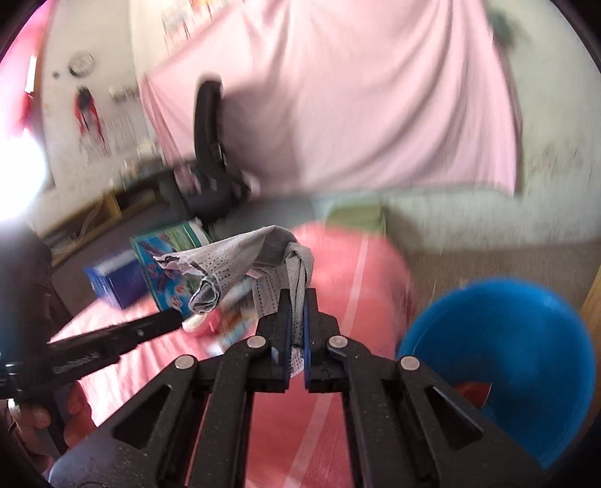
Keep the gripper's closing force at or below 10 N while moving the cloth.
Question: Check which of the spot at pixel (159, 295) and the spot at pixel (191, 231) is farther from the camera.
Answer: Between the spot at pixel (159, 295) and the spot at pixel (191, 231), the object deeper in the scene is the spot at pixel (191, 231).

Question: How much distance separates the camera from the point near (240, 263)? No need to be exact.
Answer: The scene depth at the point near (240, 263) is 123 mm.

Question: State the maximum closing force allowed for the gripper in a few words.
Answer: 10 N

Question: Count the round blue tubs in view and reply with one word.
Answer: One

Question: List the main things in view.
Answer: Gripper, pale patterned cloth, blue tub, pink sheet, pink curtain

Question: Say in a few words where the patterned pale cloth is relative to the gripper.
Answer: Held between the gripper's jaws

